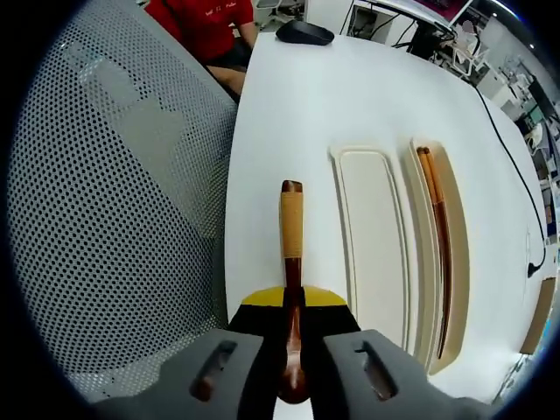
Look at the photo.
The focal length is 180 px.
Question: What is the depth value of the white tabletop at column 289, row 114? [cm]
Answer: Somewhere near 17.2 cm.

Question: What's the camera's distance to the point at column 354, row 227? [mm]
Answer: Around 140 mm.

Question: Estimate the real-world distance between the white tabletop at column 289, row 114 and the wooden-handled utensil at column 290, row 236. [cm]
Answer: Close to 12.3 cm.

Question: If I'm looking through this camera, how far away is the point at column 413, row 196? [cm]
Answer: About 14.6 cm from the camera.

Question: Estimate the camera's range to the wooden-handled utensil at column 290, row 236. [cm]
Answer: Close to 12.4 cm.

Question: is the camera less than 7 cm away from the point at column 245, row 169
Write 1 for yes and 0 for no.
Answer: 0

